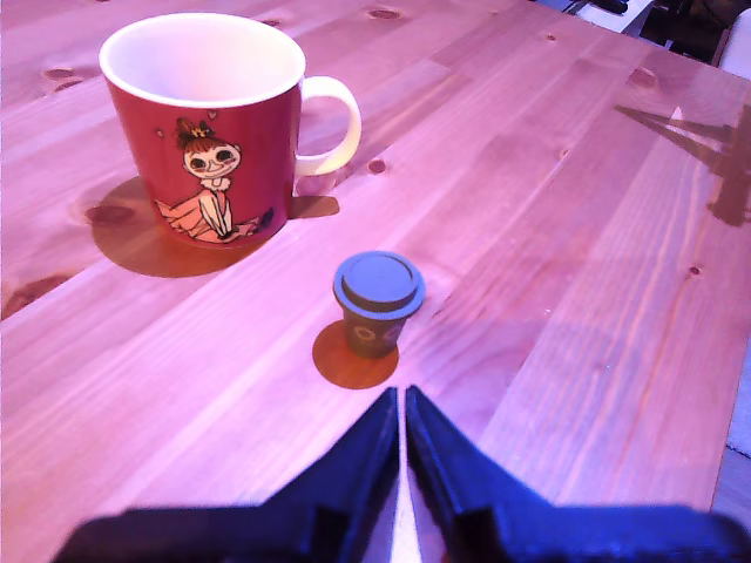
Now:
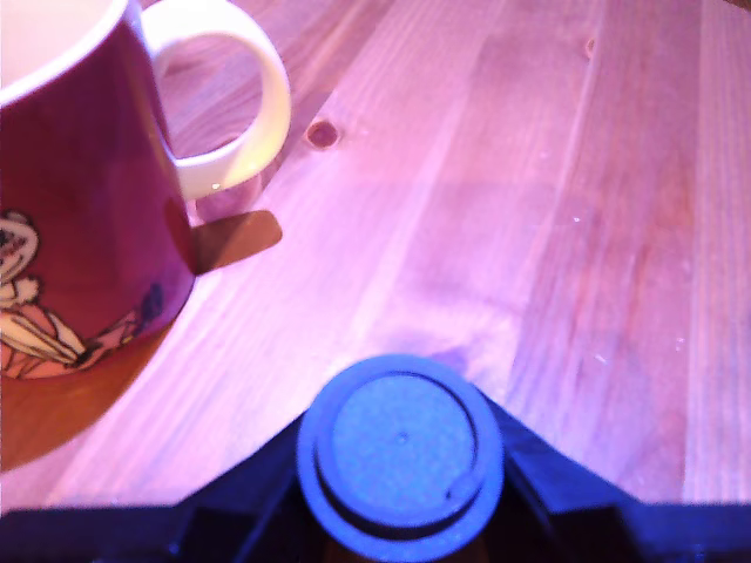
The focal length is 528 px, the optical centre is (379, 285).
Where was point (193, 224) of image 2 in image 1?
[293, 194]
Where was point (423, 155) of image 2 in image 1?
[433, 189]
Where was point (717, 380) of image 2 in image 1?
[561, 333]
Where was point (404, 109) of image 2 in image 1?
[430, 163]
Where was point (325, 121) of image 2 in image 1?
[381, 160]
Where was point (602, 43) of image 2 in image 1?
[573, 152]
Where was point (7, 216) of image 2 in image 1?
[234, 146]
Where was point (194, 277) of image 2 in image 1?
[286, 219]
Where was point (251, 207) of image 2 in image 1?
[326, 194]
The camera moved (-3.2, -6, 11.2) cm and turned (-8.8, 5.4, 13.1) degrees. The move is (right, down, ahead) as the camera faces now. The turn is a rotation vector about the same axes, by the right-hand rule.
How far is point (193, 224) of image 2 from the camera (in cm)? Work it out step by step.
In image 1: (293, 194)
Lens distortion: small
Corrected for the turn = (293, 194) rotated by (8.8, -5.4, -13.1) degrees = (208, 135)
Disparity in y = 135 - 224 = -89 px
Pixels from centre = 135 - 285 = -150 px
Depth = (focal length × move down - pixels from centre × move ahead) / disparity = (528 × (-6) - (-150) × 11.2) / (-89) = (-3168 - (-1680)) / (-89) = -1488 / (-89) = 16.7 cm
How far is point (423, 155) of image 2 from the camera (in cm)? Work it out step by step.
In image 1: (433, 189)
Lens distortion: small
Corrected for the turn = (433, 189) rotated by (8.8, -5.4, -13.1) degrees = (351, 99)
Disparity in x = 351 - 423 = -72 px
Pixels from centre = 351 - 379 = -28 px
Depth = (focal length × move right - pixels from centre × move ahead) / disparity = (528 × (-3.2) - (-28) × 11.2) / (-72) = (-1689.6 - (-313.6)) / (-72) = -1376 / (-72) = 19.1 cm
